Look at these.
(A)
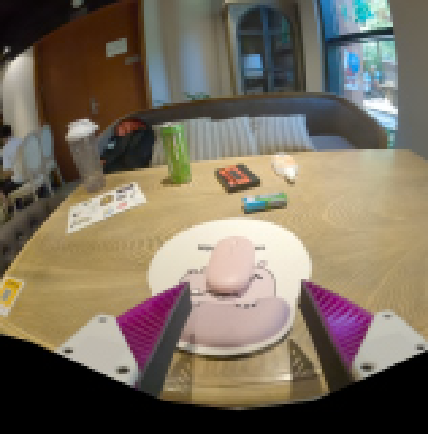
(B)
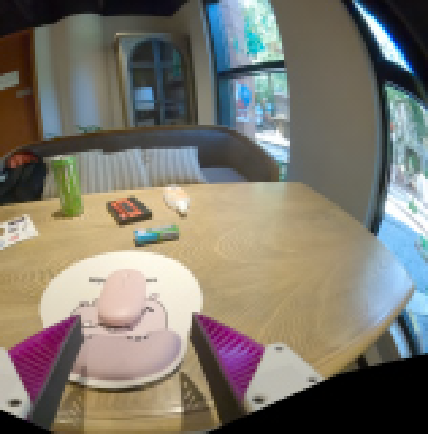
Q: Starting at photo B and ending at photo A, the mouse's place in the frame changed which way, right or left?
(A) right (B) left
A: A
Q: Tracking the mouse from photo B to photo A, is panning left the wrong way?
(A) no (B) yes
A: B
